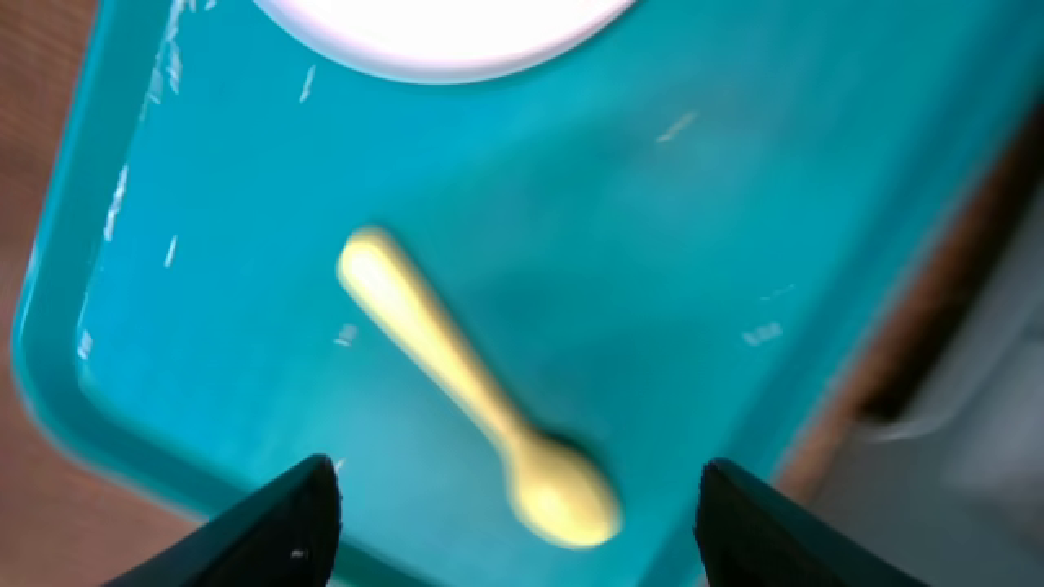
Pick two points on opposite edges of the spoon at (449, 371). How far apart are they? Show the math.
Real size ≈ 17.0 cm
Endpoints: (342, 251), (602, 544)
Apparent size = √((602 - 342)² + (544 - 251)²) = 392 px
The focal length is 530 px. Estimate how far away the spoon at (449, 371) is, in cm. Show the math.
Distance = focal length × real size / apparent size = 530 × 17.0 / 392 = 23.0 cm
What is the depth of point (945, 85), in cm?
18.9
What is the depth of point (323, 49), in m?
0.206
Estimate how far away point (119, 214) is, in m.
0.228
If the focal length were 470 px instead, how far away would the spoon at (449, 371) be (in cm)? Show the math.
Distance = focal length × real size / apparent size = 470 × 17.0 / 392 = 20.4 cm
